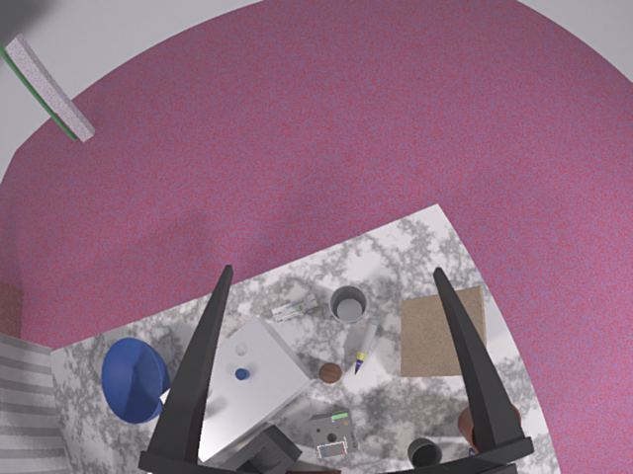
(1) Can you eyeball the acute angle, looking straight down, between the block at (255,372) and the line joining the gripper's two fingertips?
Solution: 43 degrees
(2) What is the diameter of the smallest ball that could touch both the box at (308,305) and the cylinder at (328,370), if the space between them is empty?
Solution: 92 mm
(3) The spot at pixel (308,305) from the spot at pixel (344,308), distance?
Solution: 58 mm
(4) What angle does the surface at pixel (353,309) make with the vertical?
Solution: 90 degrees
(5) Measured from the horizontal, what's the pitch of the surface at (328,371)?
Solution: 0 degrees
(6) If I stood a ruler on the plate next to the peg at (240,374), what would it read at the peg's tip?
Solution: 11 mm
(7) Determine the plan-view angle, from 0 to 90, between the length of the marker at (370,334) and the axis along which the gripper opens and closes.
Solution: 70 degrees
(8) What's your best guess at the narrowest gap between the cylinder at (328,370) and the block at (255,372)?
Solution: 7 mm
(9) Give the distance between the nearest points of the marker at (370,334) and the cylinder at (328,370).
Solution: 19 mm
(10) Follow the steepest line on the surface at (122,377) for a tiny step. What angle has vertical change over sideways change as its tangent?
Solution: 52 degrees
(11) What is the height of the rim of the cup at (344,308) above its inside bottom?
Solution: 53 mm
